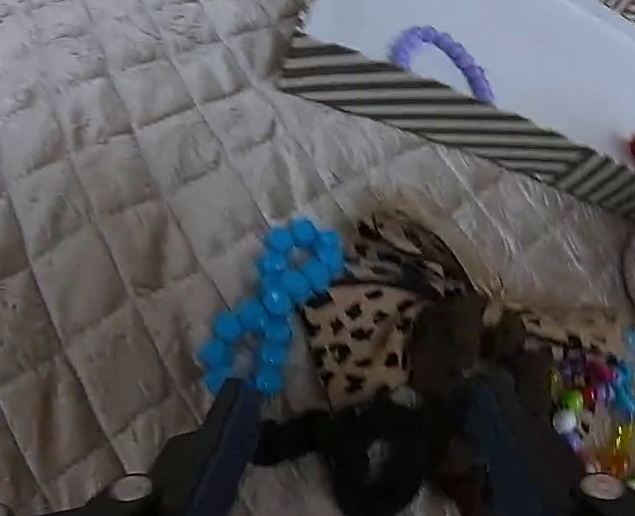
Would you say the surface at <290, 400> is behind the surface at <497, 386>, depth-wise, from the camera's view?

yep

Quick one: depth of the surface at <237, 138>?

Maybe 21.5 cm.

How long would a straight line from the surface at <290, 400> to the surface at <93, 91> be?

It comes to 15.9 cm.

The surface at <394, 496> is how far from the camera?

Estimated at 14.8 cm.

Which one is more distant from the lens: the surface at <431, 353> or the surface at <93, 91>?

The surface at <93, 91> is the more distant one.

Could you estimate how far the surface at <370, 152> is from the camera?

Roughly 22.9 cm.

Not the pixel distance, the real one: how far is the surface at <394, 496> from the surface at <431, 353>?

About 5.2 cm, straight-line.

